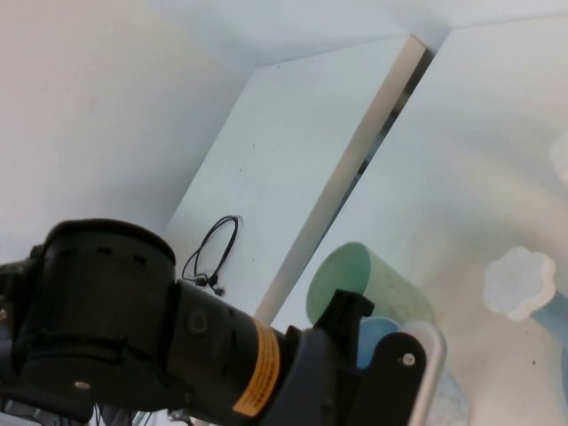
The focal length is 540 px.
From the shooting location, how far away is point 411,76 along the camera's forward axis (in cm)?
79.1

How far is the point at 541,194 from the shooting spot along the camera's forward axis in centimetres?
45.2

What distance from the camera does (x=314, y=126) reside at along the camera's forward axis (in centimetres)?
88.7

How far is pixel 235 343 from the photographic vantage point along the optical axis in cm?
27.5

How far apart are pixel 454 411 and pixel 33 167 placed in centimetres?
113.5

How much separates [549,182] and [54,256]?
388 millimetres

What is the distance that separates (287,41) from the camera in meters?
1.04

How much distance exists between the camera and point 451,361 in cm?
44.7

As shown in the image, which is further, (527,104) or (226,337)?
(527,104)

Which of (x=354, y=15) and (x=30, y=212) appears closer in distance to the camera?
(x=354, y=15)

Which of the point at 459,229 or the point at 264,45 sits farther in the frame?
the point at 264,45

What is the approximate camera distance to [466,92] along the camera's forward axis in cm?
59.8

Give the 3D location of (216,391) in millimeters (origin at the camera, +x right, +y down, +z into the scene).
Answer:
(-32, 82, 265)

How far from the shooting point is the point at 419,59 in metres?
0.78

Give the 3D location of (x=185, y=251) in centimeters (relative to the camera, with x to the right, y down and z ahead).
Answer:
(-19.9, 5.6, 111.4)

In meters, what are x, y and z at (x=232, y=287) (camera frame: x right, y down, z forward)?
(-0.080, 0.100, 0.856)

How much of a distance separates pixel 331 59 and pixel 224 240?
37.4 centimetres

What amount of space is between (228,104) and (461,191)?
950mm

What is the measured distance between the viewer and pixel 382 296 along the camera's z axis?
426 millimetres

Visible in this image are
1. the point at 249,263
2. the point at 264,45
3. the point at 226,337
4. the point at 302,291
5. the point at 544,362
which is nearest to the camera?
the point at 226,337

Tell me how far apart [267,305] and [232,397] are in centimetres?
49.0

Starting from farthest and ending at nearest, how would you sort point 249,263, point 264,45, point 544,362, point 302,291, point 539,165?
1. point 264,45
2. point 249,263
3. point 302,291
4. point 539,165
5. point 544,362

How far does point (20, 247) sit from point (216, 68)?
64.7 centimetres
